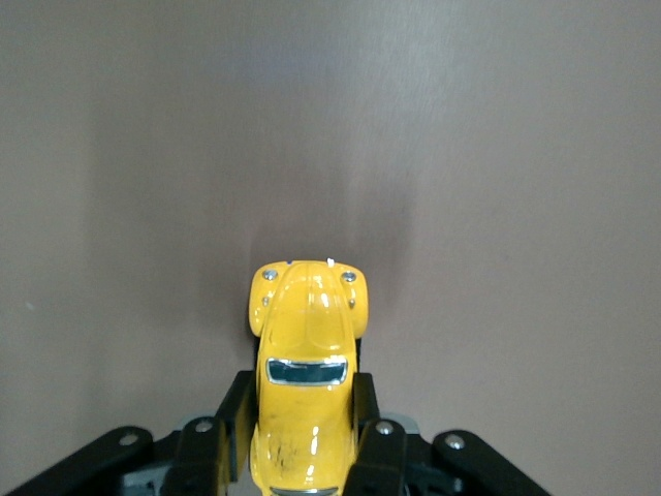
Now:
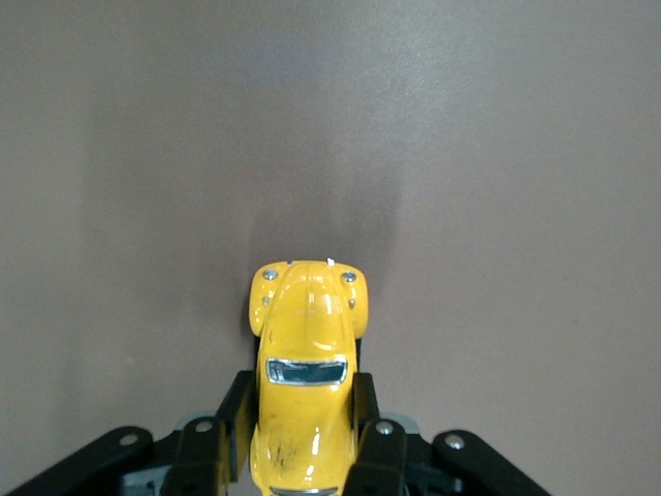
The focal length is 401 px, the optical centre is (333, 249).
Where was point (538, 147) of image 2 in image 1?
[456, 66]
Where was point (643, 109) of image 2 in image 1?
[573, 20]
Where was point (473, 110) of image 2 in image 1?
[381, 27]
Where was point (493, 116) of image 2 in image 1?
[404, 33]
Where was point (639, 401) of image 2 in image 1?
[580, 343]
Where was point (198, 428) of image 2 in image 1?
on the gripper
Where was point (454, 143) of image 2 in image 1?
[362, 64]
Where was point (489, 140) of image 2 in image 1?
[400, 60]
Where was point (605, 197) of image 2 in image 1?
[534, 120]
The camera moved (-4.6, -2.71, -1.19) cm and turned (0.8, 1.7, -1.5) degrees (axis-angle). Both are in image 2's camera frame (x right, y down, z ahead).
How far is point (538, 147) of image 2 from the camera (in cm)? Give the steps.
Same point in image 1: (456, 66)
Lens distortion: small
Without the rotation = (456, 66) rotated by (-0.8, -1.7, 1.5) degrees = (447, 77)
Shift in x = 447 - 538 = -91 px
Pixels from centre = 447 - 333 = 114 px
Depth = (focal length · move right - pixels from centre · move ahead) / shift = (401 · (-4.6) - 114 · (-1.19)) / (-91) = (-1844.6 - (-135.66)) / (-91) = -1708.94 / (-91) = 18.8 cm
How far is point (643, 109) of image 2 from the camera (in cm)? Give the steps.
Same point in image 1: (573, 20)
Lens distortion: small
Without the rotation = (573, 20) rotated by (-0.8, -1.7, 1.5) degrees = (561, 37)
Shift in x = 561 - 643 = -82 px
Pixels from centre = 561 - 333 = 228 px
Depth = (focal length · move right - pixels from centre · move ahead) / shift = (401 · (-4.6) - 228 · (-1.19)) / (-82) = (-1844.6 - (-271.32)) / (-82) = -1573.28 / (-82) = 19.2 cm
